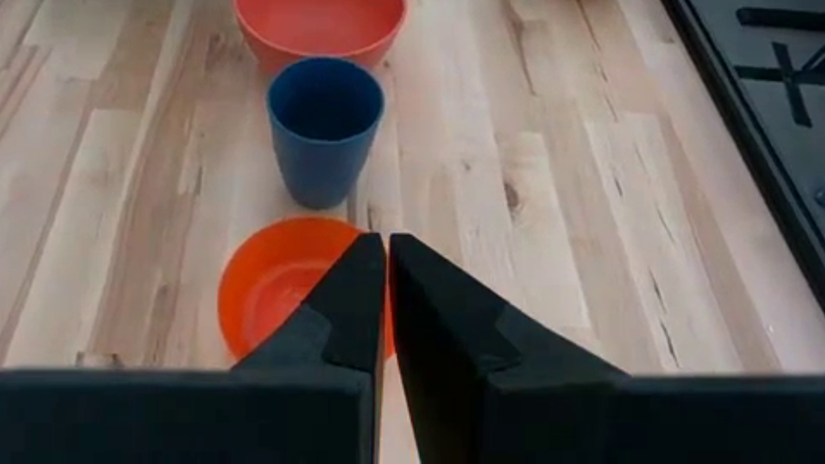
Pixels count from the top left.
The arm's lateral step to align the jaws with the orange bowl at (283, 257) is 1.7 inches left.
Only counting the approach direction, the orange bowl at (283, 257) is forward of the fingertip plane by 10.0 inches.
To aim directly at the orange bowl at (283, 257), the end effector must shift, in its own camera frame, down.
